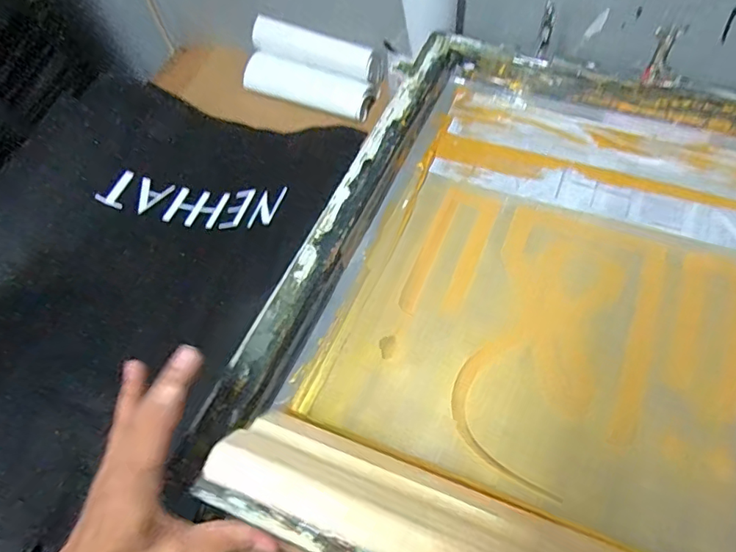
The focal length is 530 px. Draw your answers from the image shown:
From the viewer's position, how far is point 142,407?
33.4cm

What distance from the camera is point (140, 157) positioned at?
759mm

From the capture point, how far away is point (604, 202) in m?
0.522

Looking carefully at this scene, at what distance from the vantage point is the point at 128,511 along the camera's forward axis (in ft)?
1.055

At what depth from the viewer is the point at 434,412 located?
418 mm

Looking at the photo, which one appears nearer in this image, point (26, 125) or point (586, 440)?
point (586, 440)

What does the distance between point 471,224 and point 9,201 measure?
861 millimetres

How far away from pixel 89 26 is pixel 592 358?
1.146 metres

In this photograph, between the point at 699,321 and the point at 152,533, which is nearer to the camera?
the point at 152,533

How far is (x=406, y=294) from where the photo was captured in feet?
1.573

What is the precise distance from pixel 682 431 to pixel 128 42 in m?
1.233

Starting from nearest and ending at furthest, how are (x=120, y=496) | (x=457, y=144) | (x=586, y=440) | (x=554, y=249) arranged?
(x=120, y=496) < (x=586, y=440) < (x=554, y=249) < (x=457, y=144)

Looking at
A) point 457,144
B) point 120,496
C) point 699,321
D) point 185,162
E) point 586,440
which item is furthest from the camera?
point 185,162

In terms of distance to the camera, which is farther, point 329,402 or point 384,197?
point 384,197

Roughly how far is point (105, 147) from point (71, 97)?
11.2cm

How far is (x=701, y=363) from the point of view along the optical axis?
1.385 ft

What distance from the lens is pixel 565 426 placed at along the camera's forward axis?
40.5 cm

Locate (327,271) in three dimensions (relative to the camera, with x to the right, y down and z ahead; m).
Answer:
(-0.035, -0.004, 0.461)

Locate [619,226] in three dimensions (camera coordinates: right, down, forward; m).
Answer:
(0.241, -0.047, 0.506)

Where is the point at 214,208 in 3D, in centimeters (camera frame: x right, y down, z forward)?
(-21.1, -9.3, 72.4)

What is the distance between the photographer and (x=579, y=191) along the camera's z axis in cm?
53.2

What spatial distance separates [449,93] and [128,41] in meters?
0.858

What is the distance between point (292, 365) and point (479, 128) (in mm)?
340
